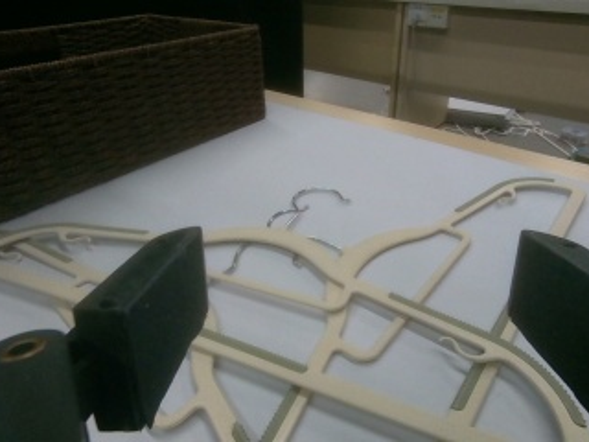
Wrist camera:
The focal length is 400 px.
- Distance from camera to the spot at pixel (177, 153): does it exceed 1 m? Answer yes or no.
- no
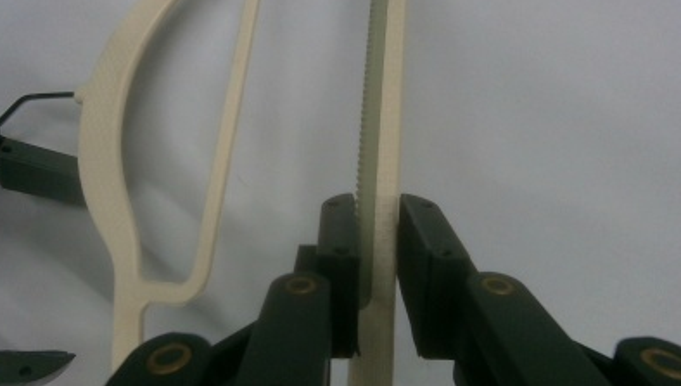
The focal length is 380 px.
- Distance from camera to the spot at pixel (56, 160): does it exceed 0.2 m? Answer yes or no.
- no
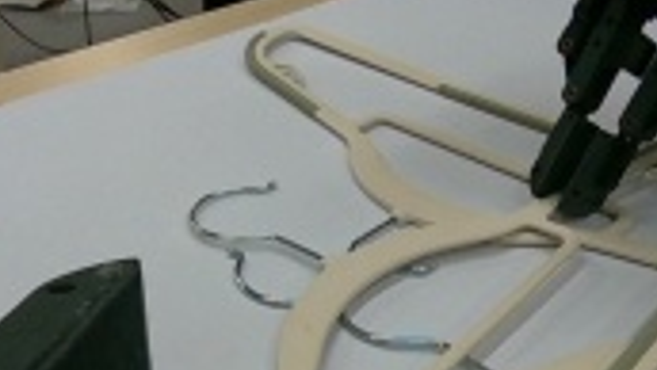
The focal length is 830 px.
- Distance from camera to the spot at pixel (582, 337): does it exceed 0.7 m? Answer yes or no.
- no
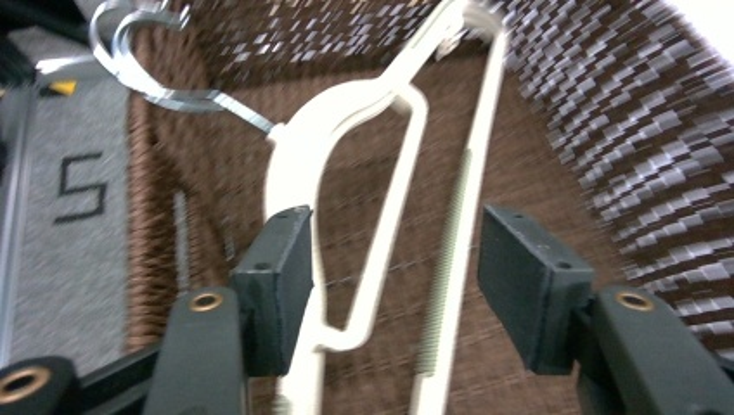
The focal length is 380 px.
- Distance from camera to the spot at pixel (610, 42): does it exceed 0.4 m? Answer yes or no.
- no
